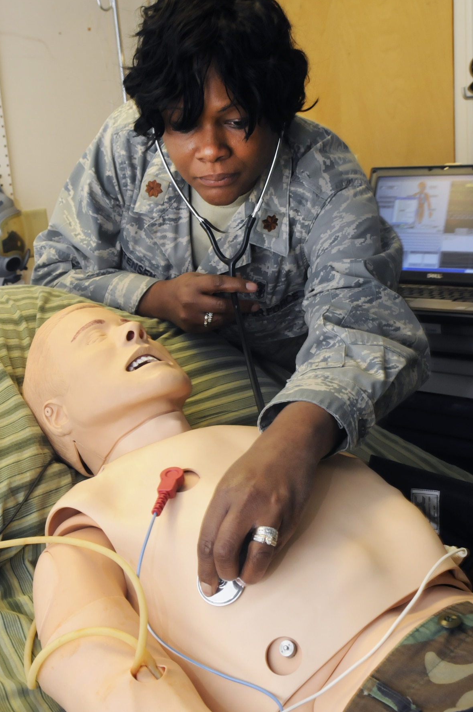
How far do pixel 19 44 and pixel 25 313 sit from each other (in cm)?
154

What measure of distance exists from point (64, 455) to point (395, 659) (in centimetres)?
63

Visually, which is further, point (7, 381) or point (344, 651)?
point (7, 381)

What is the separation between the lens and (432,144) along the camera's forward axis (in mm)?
2277

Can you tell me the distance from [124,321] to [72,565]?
0.44m

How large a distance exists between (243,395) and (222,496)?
2.12 ft

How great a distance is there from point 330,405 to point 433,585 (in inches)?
9.8

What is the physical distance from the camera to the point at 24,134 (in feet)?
8.01

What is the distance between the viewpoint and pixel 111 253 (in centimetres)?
147

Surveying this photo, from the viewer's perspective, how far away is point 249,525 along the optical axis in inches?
26.3

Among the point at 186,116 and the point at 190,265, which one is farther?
the point at 190,265

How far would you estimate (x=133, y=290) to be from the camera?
1.39 meters

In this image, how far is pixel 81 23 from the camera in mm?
2574

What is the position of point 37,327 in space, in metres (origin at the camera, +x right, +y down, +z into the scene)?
(-0.41, -0.06, 1.31)

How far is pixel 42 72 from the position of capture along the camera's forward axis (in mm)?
2472

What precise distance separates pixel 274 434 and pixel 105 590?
29 centimetres

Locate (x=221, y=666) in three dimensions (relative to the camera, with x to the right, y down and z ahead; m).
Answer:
(-0.02, 0.35, 0.73)

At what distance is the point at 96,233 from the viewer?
55.9 inches

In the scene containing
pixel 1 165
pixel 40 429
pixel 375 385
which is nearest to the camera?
pixel 375 385

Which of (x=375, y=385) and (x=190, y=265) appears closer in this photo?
(x=375, y=385)

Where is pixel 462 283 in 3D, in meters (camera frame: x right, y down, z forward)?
(0.66, -0.21, 1.90)

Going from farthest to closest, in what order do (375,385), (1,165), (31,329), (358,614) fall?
(1,165), (31,329), (375,385), (358,614)

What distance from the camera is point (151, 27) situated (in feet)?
3.45
